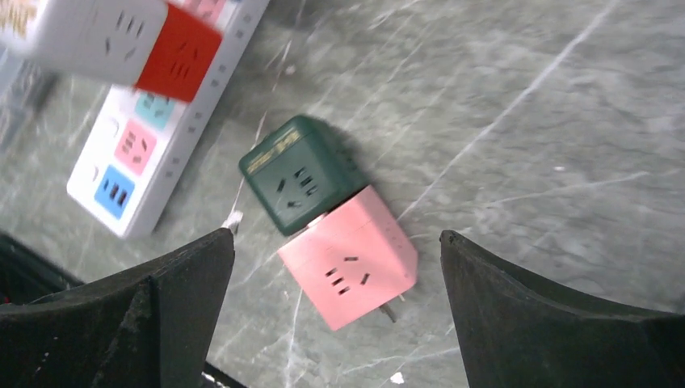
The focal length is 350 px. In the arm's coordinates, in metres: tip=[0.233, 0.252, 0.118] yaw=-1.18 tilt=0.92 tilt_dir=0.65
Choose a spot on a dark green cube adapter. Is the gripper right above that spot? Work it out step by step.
Dark green cube adapter: at (299, 174)
Going straight down, the gripper lands at: (364, 227)
Offset right in the picture ≈ -0.042 m
Offset up in the picture ≈ 0.030 m
Picture right, in the arm's axes = (cos(yaw), sin(yaw)) = (cos(-1.18), sin(-1.18)) = (0.381, -0.925)
Picture up, in the arm's axes = (-sin(yaw), cos(yaw)) = (0.925, 0.381)
Move = offset right · picture right + offset up · picture up = -0.042 · (0.381, -0.925) + 0.030 · (0.925, 0.381) = (0.012, 0.050) m
New position = tip + move = (0.233, 0.252) + (0.012, 0.050) = (0.245, 0.302) m
Distance to move = √(0.012² + 0.050²) = 0.051 m
Lined up (within 0.02 m)? 0.051 ≥ 0.02, so no
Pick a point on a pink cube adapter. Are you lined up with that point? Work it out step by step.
Pink cube adapter: at (351, 259)
Going straight down, the gripper lands at: (364, 227)
Offset right in the picture ≈ -0.009 m
Offset up in the picture ≈ -0.018 m
Picture right, in the arm's axes = (cos(yaw), sin(yaw)) = (cos(-1.18), sin(-1.18)) = (0.381, -0.925)
Picture up, in the arm's axes = (-sin(yaw), cos(yaw)) = (0.925, 0.381)
Move = offset right · picture right + offset up · picture up = -0.009 · (0.381, -0.925) + (-0.018) · (0.925, 0.381) = (-0.020, 0.001) m
New position = tip + move = (0.233, 0.252) + (-0.020, 0.001) = (0.213, 0.253) m
Distance to move = √((-0.020)² + 0.001²) = 0.02002 m
Lined up (within 0.02 m)? 0.02002 ≥ 0.02, so no
